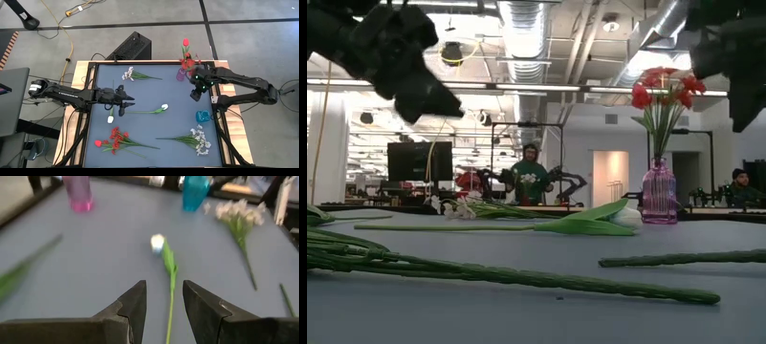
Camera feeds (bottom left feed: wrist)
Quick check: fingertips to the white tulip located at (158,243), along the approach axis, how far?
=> Something like 0.221 meters.
